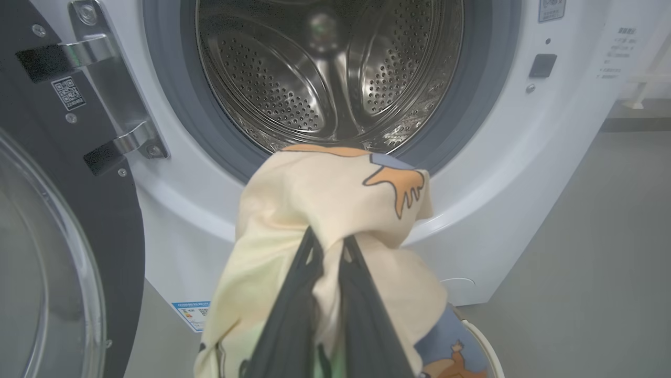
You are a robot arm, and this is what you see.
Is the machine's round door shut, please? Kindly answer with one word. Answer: No
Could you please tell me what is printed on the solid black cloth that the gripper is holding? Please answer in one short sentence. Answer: The cloth in the gripper is actually cream-coloured, with a printed pattern that includes an orange-brown shape.
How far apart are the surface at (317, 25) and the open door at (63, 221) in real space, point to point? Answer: 20 in
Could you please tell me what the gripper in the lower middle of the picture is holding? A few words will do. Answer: A cream patterned cloth
